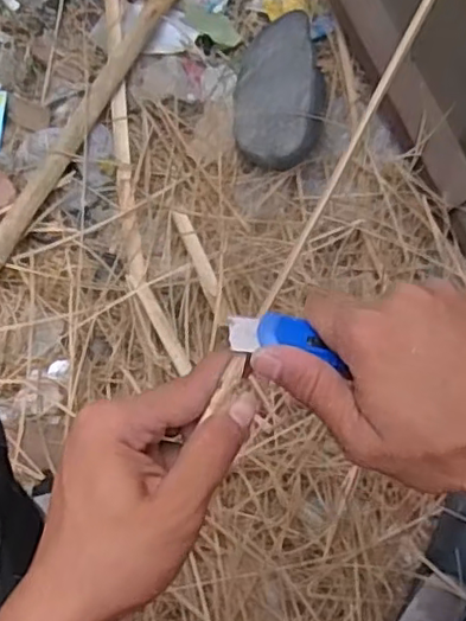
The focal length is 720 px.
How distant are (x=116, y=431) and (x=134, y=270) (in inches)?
22.47

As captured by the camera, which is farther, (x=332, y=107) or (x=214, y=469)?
(x=332, y=107)

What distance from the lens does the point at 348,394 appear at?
1.049 feet

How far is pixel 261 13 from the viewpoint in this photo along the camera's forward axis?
1.070 metres

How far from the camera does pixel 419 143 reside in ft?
2.874

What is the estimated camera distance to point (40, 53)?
101.2cm

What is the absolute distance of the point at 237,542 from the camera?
2.396 feet

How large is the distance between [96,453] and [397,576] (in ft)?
1.807

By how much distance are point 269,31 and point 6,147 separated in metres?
0.402

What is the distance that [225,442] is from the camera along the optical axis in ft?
1.072

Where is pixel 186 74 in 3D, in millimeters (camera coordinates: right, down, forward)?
(-64, -330, 1027)

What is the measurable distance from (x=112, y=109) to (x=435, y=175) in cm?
43.1

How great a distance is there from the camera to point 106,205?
94.6cm

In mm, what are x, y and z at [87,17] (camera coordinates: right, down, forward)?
(-204, -411, 1037)

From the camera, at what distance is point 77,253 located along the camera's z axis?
910 millimetres

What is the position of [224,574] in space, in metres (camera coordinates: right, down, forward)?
(-0.008, 0.266, 0.714)

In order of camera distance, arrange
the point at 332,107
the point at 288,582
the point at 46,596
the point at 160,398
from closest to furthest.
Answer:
the point at 46,596, the point at 160,398, the point at 288,582, the point at 332,107

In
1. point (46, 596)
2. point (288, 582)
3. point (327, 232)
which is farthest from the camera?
point (327, 232)

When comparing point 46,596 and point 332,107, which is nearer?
point 46,596

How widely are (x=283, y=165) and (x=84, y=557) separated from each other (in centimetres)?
67.3

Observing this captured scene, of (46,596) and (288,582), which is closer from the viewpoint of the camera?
(46,596)

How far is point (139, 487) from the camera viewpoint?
313 millimetres

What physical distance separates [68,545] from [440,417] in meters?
0.168
